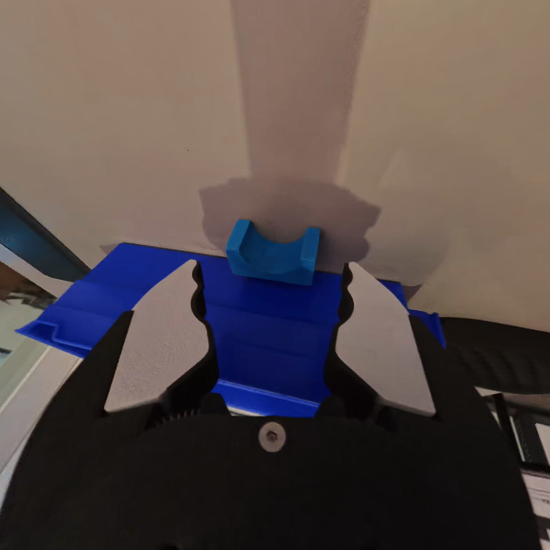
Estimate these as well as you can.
Could you check which is nearer to the camera, the blue bin located at (267, 336) or the point at (370, 307)? Reply in plain English. Between the point at (370, 307) and the blue bin located at (267, 336), the nearer to the camera turns out to be the point at (370, 307).
Nearer to camera: the arch block located at (272, 258), or the point at (381, 407)? Reply in plain English. Between the arch block located at (272, 258) and the point at (381, 407), the lens is nearest to the point at (381, 407).
Next: the point at (538, 510) or the point at (486, 132), which is closer to the camera? Reply in plain English. The point at (538, 510) and the point at (486, 132) differ in depth, and the closer of them is the point at (486, 132).
i need the depth for the point at (538, 295)
A rough figure will do. Reply in plain English. From the lens, the point at (538, 295) is about 7 inches away.
I need the actual distance from the blue bin located at (267, 336) to the arch block located at (272, 258), not the on-screen one. A rough figure will do. Reply in plain English. The actual distance between the blue bin located at (267, 336) and the arch block located at (272, 258) is close to 2 inches.
Checking: how far is the point at (258, 121) from my camera right now? A rough figure will do. Reply in plain English. The range from the camera to the point at (258, 121) is 5 inches.
Between the point at (258, 121) and the point at (538, 510), what's the distance? A rough figure will do. Reply in plain English. Measured point to point, the point at (258, 121) and the point at (538, 510) are 35 inches apart.
